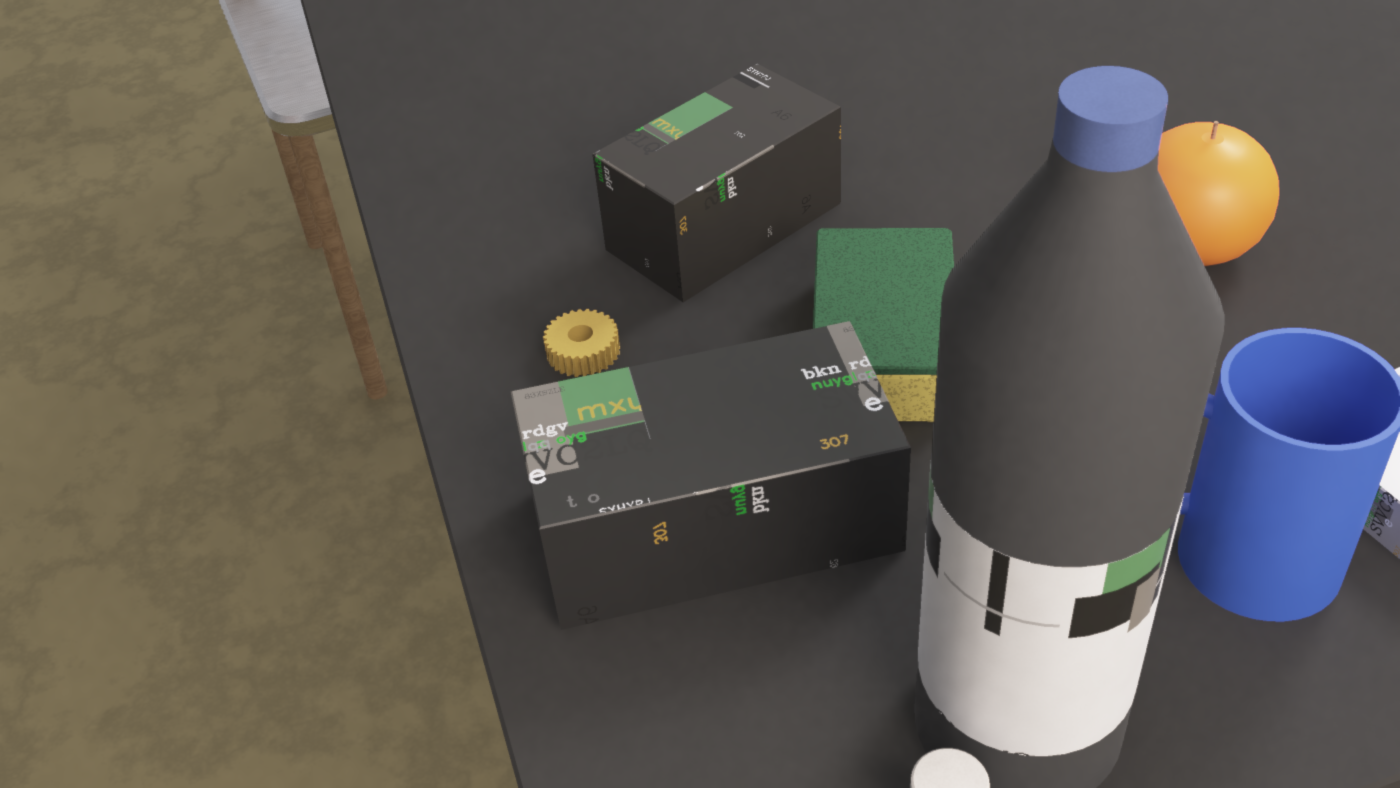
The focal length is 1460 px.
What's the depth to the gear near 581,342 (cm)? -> ~80.0 cm.
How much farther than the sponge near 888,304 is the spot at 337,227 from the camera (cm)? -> ~106.4 cm.
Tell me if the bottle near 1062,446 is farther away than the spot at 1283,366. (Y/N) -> N.
